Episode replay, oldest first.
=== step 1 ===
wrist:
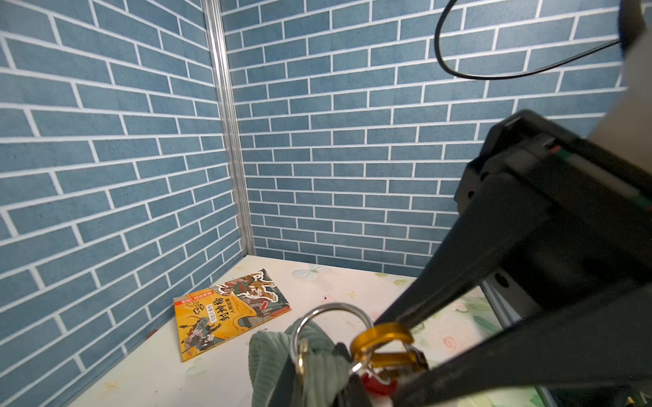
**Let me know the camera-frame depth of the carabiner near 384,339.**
around 84mm

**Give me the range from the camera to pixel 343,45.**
around 559mm

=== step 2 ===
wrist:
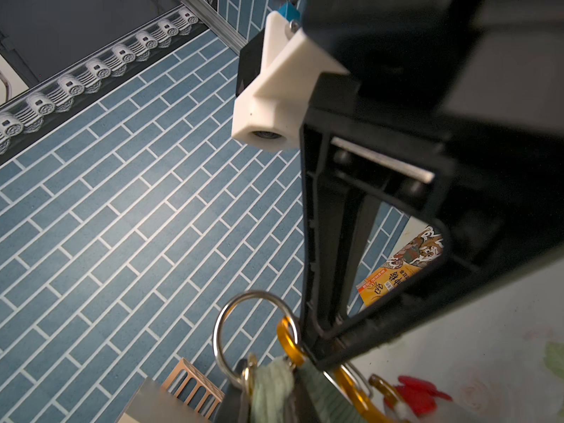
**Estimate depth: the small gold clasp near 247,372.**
around 77mm

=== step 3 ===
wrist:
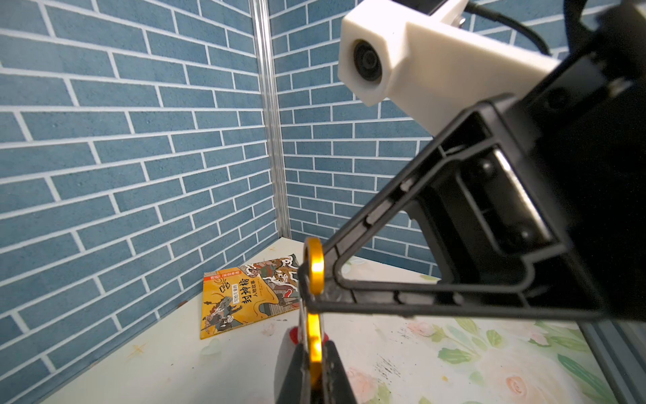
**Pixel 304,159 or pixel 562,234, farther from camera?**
pixel 304,159

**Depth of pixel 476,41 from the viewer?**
around 79mm

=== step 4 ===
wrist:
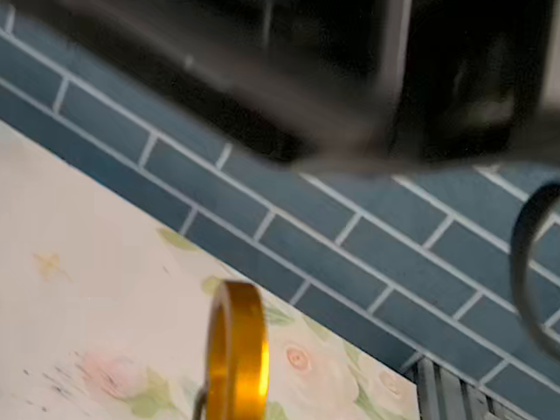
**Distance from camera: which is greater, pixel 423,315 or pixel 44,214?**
pixel 423,315

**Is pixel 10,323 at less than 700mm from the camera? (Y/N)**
Y

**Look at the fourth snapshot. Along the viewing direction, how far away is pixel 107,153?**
around 518mm

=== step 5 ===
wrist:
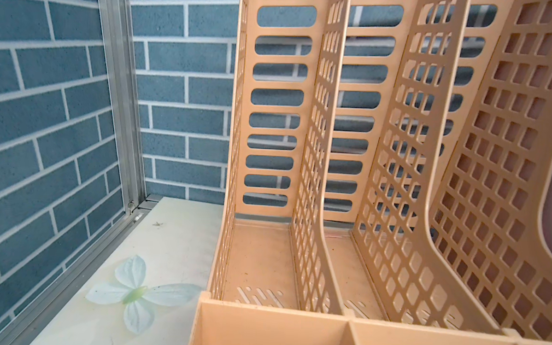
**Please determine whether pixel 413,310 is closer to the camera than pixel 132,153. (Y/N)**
Y

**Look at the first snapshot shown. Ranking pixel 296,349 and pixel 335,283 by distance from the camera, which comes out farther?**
pixel 335,283

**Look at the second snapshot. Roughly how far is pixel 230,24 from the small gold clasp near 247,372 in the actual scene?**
around 912mm

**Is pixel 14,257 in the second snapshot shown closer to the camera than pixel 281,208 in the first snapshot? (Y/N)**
Y

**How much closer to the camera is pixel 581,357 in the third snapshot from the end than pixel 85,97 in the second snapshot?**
229mm

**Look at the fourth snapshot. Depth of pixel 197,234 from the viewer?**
around 539mm

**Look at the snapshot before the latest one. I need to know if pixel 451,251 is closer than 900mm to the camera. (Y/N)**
Y

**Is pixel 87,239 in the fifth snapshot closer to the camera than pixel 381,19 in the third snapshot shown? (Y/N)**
N

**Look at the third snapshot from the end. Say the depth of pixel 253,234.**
around 711mm

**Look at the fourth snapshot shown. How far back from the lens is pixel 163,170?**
around 517mm

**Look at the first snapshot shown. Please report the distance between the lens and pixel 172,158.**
around 546mm

